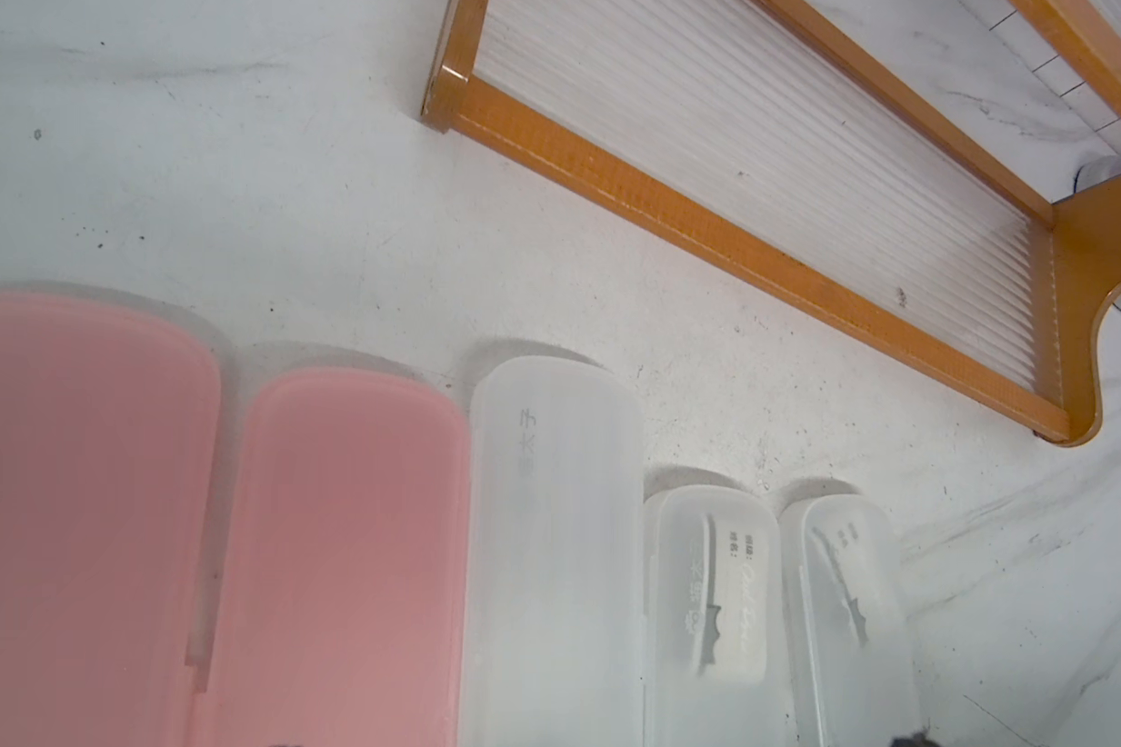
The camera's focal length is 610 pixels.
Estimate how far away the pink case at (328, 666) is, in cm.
19.2
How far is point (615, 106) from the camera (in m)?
0.298
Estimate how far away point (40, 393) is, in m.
0.167
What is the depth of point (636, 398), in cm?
28.4
